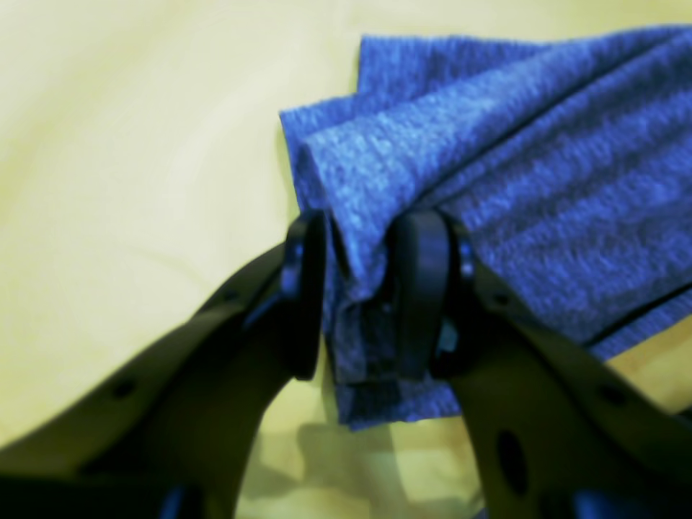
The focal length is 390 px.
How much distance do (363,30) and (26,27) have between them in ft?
0.388

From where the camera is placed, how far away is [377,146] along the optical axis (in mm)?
116

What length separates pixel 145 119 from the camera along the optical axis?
147 millimetres

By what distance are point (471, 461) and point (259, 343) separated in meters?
0.118

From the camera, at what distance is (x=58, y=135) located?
0.146 m

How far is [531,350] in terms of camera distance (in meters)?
0.068

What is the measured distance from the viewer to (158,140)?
0.147 m

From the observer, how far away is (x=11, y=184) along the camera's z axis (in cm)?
14.6

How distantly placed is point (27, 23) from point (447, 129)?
15.1 cm

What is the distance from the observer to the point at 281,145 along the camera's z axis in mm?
149

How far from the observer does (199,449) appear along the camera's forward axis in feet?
0.228

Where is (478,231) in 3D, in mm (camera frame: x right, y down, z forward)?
(44, -9, 127)

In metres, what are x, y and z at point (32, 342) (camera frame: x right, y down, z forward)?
(-0.112, 0.030, 0.148)

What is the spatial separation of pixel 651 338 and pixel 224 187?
0.614ft

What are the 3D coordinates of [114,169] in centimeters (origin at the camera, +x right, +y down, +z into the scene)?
(-8.2, -3.2, 14.7)

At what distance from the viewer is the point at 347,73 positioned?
0.490 ft

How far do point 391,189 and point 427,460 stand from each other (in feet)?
0.371

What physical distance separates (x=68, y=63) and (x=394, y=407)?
6.67 inches
